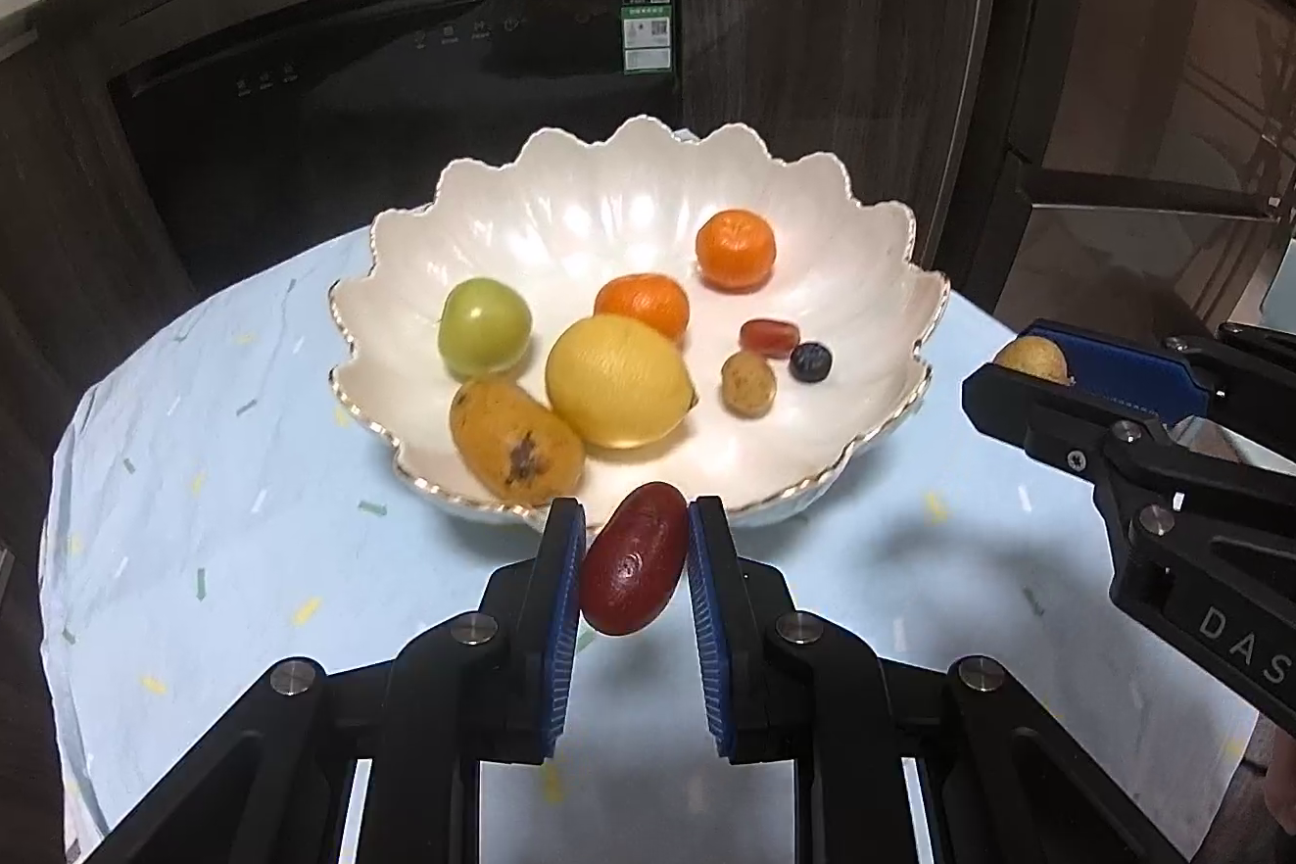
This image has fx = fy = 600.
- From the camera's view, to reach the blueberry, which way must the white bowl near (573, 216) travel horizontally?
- right
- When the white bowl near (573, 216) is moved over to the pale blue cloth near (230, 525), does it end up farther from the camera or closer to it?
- closer
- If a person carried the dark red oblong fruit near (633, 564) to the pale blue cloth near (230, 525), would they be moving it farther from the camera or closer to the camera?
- farther
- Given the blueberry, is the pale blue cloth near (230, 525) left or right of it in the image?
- left
